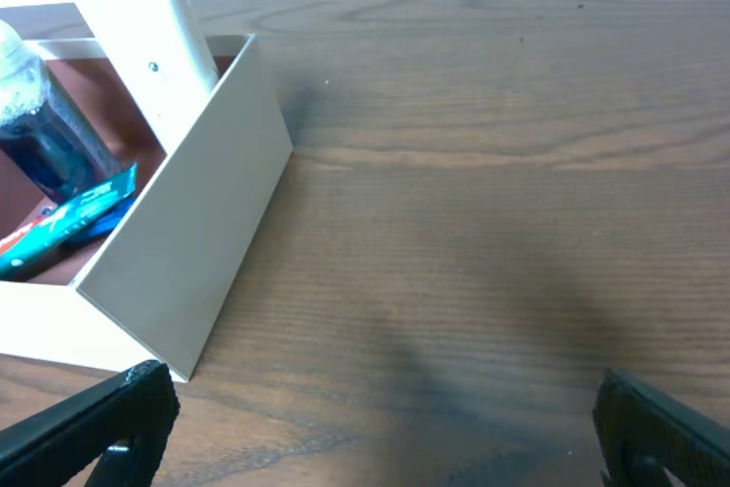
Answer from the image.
The lateral correction needed for the container at pixel 181,257 is to the left.
Counting only the direction the gripper points, the container at pixel 181,257 is ahead of the jaw tips by 12.2 cm.
